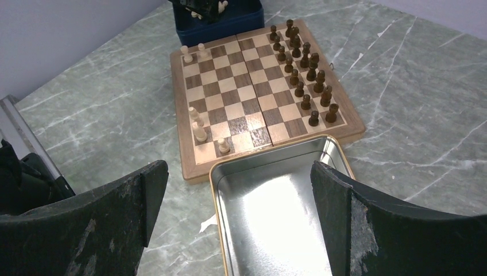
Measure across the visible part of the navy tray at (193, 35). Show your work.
True span ≈ 19.9 cm
Opposite edges: (175, 26), (263, 18)
Apparent span = √((263 − 175)² + (26 − 18)²) = 88 px
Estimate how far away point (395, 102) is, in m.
0.424
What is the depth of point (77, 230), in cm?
7.3
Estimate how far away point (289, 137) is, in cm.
38.5
